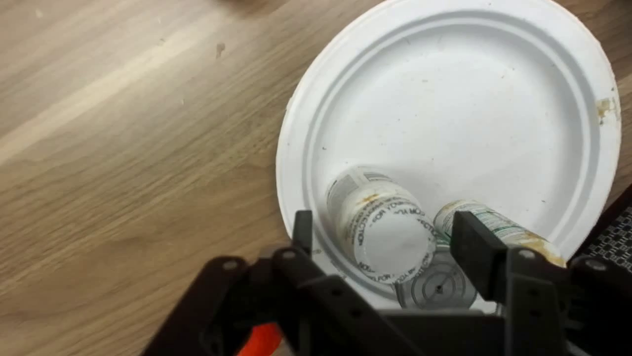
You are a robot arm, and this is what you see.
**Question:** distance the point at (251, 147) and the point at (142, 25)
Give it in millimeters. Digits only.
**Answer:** 94

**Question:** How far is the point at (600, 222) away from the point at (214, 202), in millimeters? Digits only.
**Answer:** 271

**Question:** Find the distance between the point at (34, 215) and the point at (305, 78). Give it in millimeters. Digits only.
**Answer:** 197

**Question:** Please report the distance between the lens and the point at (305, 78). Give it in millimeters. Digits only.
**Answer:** 206

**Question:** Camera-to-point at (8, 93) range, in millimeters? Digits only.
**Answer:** 216

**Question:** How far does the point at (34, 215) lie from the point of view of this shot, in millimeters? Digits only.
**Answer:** 235

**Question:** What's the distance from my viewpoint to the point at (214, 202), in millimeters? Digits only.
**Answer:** 241

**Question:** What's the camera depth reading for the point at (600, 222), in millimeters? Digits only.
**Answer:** 257

